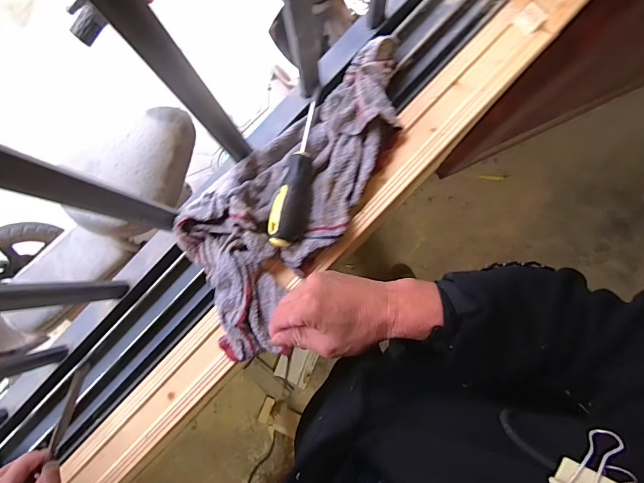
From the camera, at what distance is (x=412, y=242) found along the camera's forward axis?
1.41 m

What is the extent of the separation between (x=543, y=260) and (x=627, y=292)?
267mm

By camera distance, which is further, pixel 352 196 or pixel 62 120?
pixel 62 120

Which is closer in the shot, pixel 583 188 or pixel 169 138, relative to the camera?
pixel 169 138

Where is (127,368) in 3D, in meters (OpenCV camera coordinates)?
(-0.244, 0.160, 0.457)

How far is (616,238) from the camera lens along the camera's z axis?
4.697 feet

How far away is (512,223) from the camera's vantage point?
4.717 feet

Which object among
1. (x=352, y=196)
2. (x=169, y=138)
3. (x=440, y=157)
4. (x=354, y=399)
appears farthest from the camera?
(x=440, y=157)

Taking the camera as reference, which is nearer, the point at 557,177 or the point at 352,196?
the point at 352,196

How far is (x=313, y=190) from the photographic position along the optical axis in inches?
17.34

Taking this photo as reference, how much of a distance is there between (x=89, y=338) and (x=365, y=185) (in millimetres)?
381

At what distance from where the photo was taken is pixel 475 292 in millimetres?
337

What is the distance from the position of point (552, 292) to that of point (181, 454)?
150.0 cm

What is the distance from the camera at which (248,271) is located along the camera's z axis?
419 millimetres

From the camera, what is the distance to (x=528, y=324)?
0.32 metres

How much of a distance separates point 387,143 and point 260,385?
1183mm

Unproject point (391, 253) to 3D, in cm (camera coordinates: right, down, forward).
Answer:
(24.7, 4.7, 140.6)

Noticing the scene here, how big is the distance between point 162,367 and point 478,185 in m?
1.29

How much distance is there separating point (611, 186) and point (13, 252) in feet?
6.88

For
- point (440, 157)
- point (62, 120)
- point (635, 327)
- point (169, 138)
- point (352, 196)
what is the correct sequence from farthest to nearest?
point (62, 120)
point (440, 157)
point (169, 138)
point (352, 196)
point (635, 327)

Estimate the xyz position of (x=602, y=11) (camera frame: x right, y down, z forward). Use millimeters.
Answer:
(371, -305, 545)

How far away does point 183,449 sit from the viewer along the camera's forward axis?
1.39m

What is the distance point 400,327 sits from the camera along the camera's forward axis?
13.58 inches
